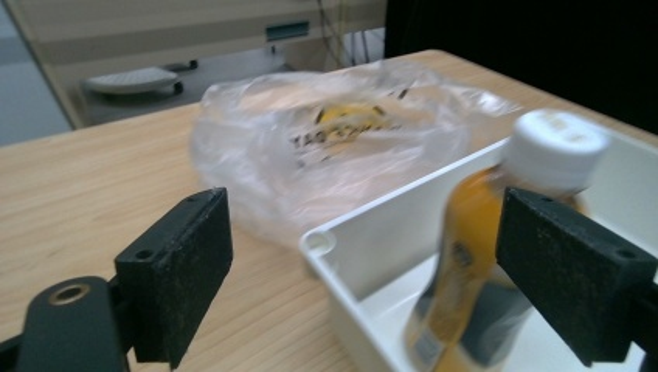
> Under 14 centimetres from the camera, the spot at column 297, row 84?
no
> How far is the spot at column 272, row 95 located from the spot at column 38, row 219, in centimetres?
Approximately 24.7 centimetres.
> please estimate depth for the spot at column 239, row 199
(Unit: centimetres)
22.3 centimetres.
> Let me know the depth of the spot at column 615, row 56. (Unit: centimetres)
About 109.1 centimetres.
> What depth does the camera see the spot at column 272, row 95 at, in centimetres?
36.2 centimetres from the camera.
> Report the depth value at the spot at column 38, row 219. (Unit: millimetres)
It's about 303 millimetres away.
